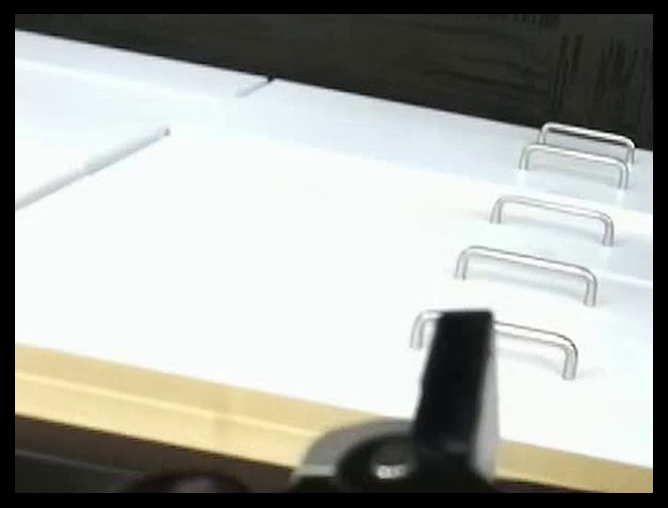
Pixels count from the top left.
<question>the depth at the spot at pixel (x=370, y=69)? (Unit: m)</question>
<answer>Estimated at 1.52m.</answer>
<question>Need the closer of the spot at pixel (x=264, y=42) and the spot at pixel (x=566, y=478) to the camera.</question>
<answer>I'd say the spot at pixel (x=566, y=478).</answer>
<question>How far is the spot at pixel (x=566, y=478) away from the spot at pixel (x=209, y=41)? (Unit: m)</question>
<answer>Looks like 1.08m.</answer>
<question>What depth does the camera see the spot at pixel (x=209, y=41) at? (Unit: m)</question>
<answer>I'd estimate 1.58m.</answer>
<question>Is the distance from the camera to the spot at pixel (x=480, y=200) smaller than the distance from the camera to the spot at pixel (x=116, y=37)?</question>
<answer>yes</answer>
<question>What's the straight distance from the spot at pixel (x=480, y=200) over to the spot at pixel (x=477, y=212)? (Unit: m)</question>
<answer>Estimated: 0.04m.</answer>
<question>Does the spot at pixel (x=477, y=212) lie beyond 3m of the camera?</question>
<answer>no</answer>
